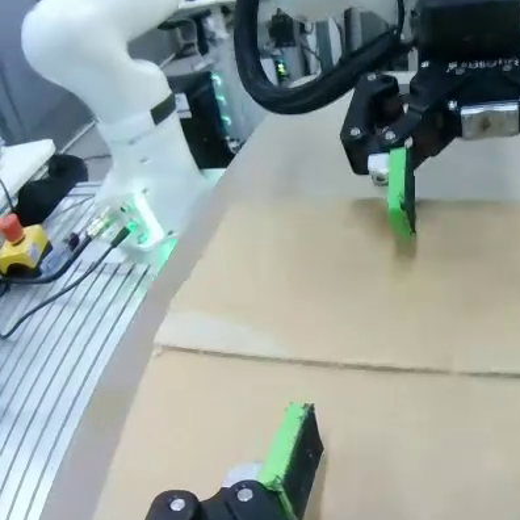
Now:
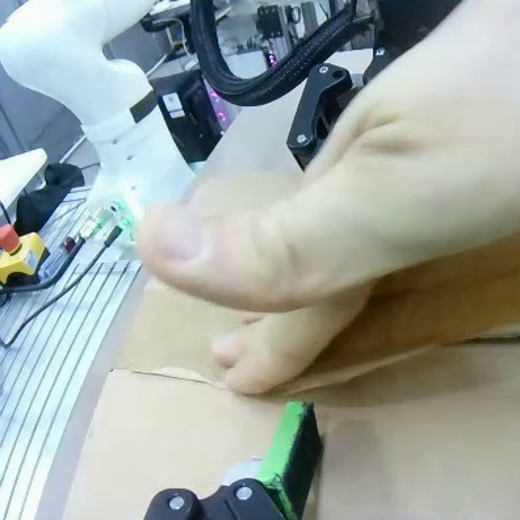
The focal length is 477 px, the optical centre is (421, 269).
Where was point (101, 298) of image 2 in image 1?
[104, 299]
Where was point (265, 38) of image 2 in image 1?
[278, 47]
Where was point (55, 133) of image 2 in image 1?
[59, 121]
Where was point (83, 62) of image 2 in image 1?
[106, 59]
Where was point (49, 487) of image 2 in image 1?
[54, 491]
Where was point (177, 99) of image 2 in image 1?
[185, 99]
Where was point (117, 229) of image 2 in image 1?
[125, 230]
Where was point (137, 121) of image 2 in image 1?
[156, 123]
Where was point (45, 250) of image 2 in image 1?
[48, 243]
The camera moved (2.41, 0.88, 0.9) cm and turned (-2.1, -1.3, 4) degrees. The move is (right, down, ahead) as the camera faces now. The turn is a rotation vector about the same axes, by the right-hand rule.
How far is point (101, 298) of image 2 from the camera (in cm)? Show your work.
In image 1: (104, 299)
Lens distortion: too large to triangulate
Depth ≈ 55.6 cm
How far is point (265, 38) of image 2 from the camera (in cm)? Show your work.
In image 1: (278, 47)
Lens distortion: too large to triangulate
Depth ≈ 177.2 cm
